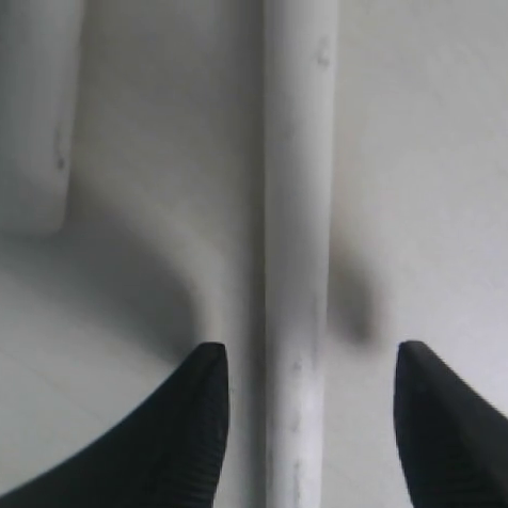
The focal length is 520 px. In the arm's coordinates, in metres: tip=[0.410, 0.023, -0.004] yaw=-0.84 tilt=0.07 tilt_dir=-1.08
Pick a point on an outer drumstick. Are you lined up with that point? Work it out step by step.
Outer drumstick: at (299, 213)
Going straight down, the gripper lands at: (311, 362)
Error right in the picture ≈ -0.004 m
Error up in the picture ≈ 0.037 m
Picture right, in the arm's axes = (cos(yaw), sin(yaw)) = (cos(-0.84), sin(-0.84)) = (0.667, -0.745)
Picture up, in the arm's axes = (-sin(yaw), cos(yaw)) = (0.745, 0.667)
Move = error right · picture right + error up · picture up = -0.004 · (0.667, -0.745) + 0.037 · (0.745, 0.667) = (0.025, 0.028) m
Target = tip + move = (0.410, 0.023) + (0.025, 0.028) = (0.435, 0.051) m
Length of the move = √(0.025² + 0.028²) = 0.038 m
Lined up (within 0.02 m)? 0.038 ≥ 0.02, so no
